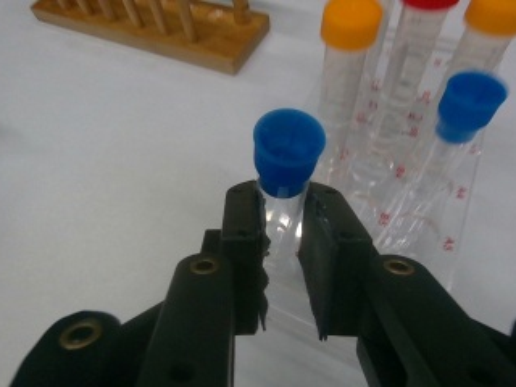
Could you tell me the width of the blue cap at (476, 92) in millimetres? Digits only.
15

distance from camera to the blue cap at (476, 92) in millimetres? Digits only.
103

